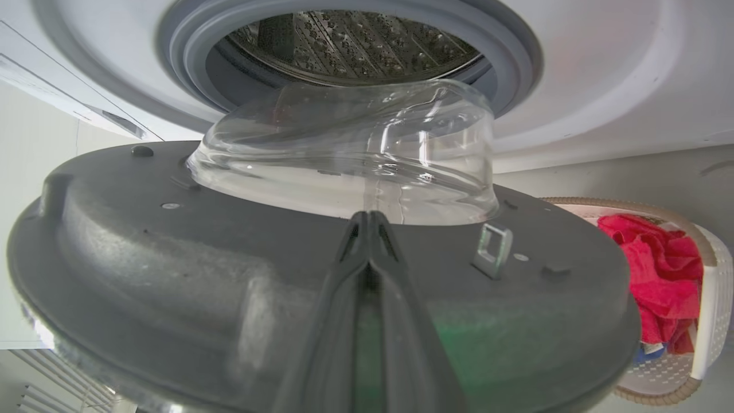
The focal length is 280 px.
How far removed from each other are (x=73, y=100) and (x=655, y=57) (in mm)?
528

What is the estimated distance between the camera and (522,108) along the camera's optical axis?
0.305 m

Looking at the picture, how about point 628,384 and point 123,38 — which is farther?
point 628,384

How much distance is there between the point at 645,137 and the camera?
1.064ft

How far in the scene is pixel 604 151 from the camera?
15.73 inches

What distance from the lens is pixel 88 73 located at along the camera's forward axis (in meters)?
0.220

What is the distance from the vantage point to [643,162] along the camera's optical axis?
1.386 ft

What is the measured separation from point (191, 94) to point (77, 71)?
88 mm

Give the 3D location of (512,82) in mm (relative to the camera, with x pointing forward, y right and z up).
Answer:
(248, 132, 108)

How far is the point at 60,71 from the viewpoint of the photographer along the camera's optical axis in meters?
0.219

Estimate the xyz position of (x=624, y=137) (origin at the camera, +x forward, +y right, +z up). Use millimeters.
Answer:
(324, 310, 79)

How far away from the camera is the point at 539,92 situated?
0.263 m

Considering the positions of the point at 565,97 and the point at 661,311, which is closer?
the point at 565,97

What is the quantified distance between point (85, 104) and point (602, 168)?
2.430ft

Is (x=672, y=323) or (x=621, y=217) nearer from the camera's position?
(x=672, y=323)

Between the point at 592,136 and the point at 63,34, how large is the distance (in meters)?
0.489

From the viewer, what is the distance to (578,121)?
0.978 ft
